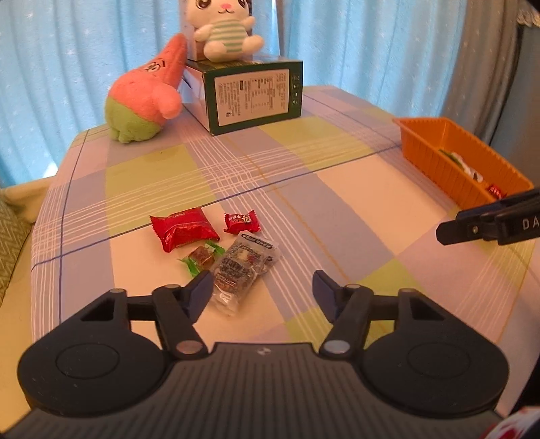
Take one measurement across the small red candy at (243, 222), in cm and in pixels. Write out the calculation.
True size: about 3.7 cm
Edge pixels: (225, 225), (258, 221)
Size in the image = sqrt((258 - 225)^2 + (225 - 221)^2) = 33 px
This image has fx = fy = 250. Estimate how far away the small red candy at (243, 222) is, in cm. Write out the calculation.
Depth = focal length * true size / size in the image = 250 * 3.7 / 33 = 28.0 cm
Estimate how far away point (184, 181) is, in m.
0.349
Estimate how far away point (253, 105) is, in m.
0.448
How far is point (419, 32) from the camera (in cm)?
64.8
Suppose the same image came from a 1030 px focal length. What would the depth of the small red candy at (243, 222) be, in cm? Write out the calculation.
Depth = focal length * true size / size in the image = 1030 * 3.7 / 33 = 115.5 cm
